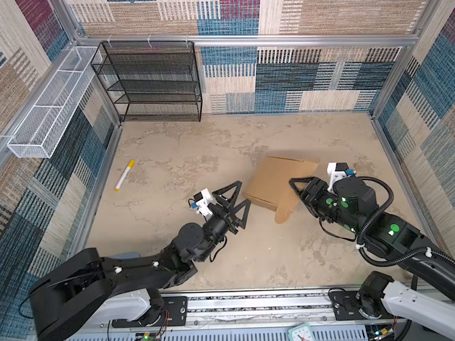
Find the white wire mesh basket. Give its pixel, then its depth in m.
(41, 131), 0.718 m
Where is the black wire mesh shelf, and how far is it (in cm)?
(147, 80), 112.6 cm
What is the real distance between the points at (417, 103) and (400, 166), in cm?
26.9
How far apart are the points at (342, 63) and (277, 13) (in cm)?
35.9
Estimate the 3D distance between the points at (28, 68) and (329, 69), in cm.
103.3
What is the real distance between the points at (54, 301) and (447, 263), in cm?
66.1
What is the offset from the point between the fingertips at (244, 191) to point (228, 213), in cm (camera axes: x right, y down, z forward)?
-4.1, 3.6, -8.6
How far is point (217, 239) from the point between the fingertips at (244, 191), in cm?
14.6
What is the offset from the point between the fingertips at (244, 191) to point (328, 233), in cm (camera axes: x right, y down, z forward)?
19.1, 7.2, -12.2
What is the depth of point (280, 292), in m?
0.798
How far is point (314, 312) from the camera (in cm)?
75.6
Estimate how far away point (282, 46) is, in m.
1.033
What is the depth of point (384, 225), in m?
0.535
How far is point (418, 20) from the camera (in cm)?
94.6
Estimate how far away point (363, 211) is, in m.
0.532
